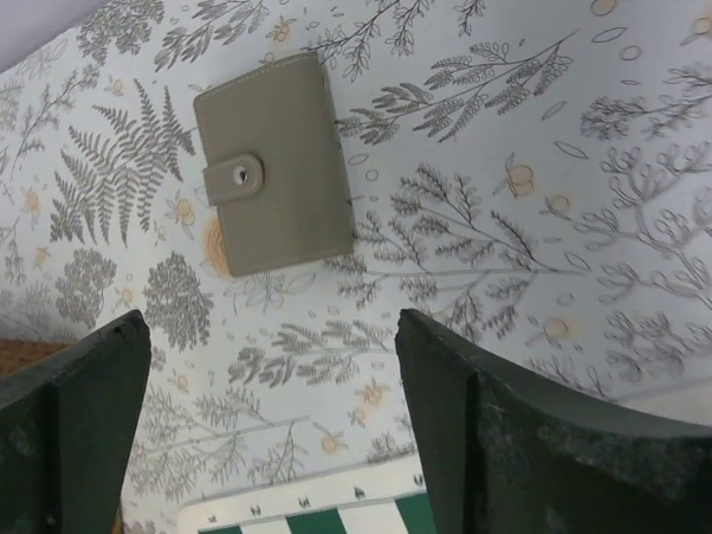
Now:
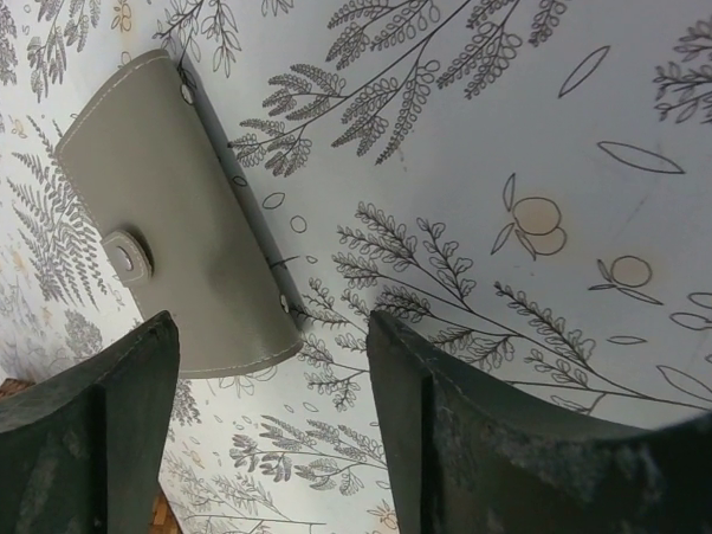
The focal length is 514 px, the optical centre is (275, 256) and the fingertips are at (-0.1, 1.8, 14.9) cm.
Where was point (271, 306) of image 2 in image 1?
[344, 220]
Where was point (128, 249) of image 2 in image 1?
[250, 167]
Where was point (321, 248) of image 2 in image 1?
[383, 190]
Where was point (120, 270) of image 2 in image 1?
[223, 187]
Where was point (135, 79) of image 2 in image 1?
[292, 66]
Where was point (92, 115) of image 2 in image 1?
[247, 81]
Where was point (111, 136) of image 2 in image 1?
[259, 97]
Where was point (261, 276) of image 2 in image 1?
[340, 204]
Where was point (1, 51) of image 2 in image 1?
[134, 29]
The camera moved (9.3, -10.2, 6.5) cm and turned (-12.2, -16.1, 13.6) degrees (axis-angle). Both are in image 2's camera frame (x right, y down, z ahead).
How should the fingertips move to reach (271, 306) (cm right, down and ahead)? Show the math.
Same point in image 1: (344, 220)
Lens distortion: small
With the camera's turn undone = (344, 220) rotated by (12.2, 16.1, -13.6) degrees = (481, 63)
Parallax in y = 63 - 306 = -243 px
Pixels from centre = 63 - 256 = -193 px
Depth = (focal length · move down - pixels from centre · move ahead) / parallax = (514 · (-10.2) - (-193) · 6.5) / (-243) = (-5242.8 - (-1254.5)) / (-243) = -3988.3 / (-243) = 16.4 cm
Right of the camera = (x - centre x) · depth / focal length = (271 - 275) · 16.4 / 514 = -0.1 cm
Down from the camera = (y - centre y) · depth / focal length = (306 - 256) · 16.4 / 514 = 1.6 cm
Offset = (right, down, depth) - fingertips = (-0.1, 1.6, 16.4) - (-0.1, 1.8, 14.9) = (0.0, -0.2, 1.5) cm
Is that point where the fingertips would close? maybe
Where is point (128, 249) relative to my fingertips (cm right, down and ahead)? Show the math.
Same point in image 1: (250, 167)
Lens distortion: small
With the camera's turn undone = (250, 167) rotated by (12.2, 16.1, -13.6) degrees = (363, 37)
Parallax in x = 363 - 128 = 235 px
Pixels from centre = 363 - 275 = 88 px
Depth = (focal length · move right - pixels from centre · move ahead) / parallax = (514 · 9.3 - 88 · 6.5) / 235 = (4780.2 - 572) / 235 = 4208.2 / 235 = 17.9 cm
Right of the camera = (x - centre x) · depth / focal length = (128 - 275) · 17.9 / 514 = -5.1 cm
Down from the camera = (y - centre y) · depth / focal length = (249 - 256) · 17.9 / 514 = -0.2 cm
Offset = (right, down, depth) - fingertips = (-5.1, -0.2, 17.9) - (-0.1, 1.8, 14.9) = (-5.0, -2.0, 3.0) cm
Is that point where the fingertips would close? no
